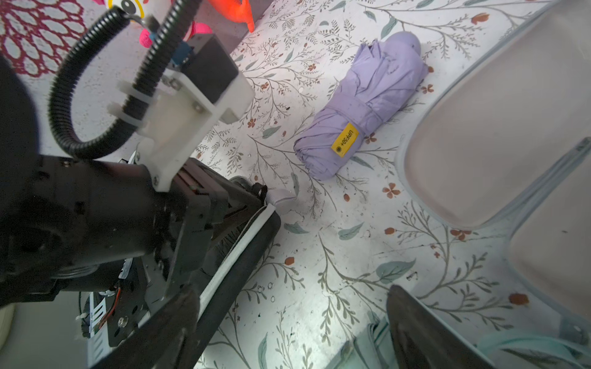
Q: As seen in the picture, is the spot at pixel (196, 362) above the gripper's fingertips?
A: No.
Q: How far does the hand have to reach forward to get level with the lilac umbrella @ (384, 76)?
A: 16 centimeters.
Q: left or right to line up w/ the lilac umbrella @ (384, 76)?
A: Right.
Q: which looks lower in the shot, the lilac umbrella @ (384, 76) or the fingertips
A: The fingertips.
